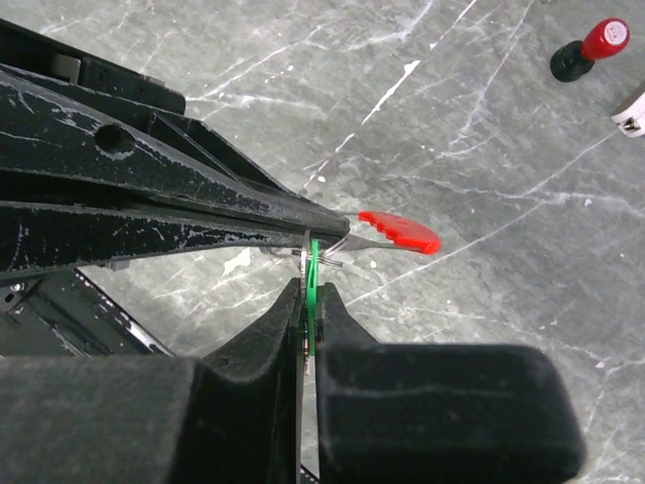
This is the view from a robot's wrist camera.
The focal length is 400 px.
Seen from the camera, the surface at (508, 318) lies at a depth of 18 inches.
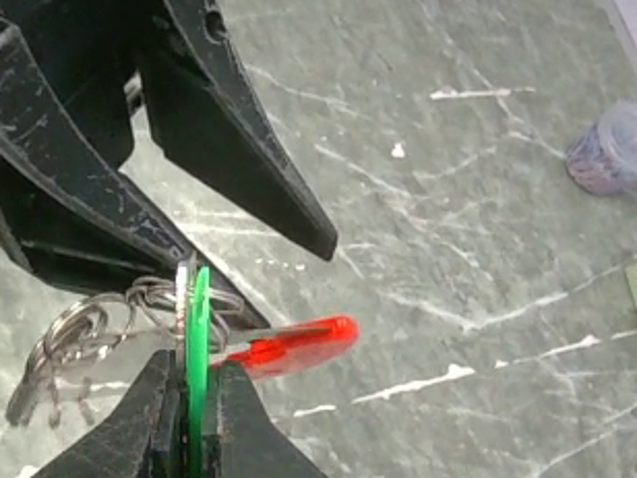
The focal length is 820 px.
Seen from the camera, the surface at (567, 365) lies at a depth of 25 inches.
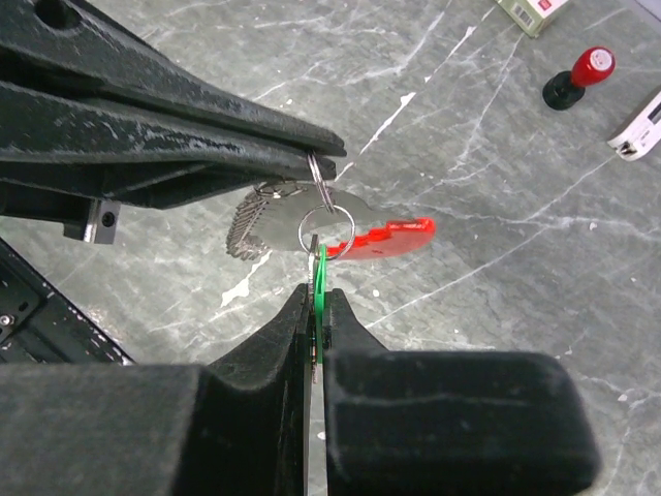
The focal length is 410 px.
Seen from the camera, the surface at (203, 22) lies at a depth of 19 inches.
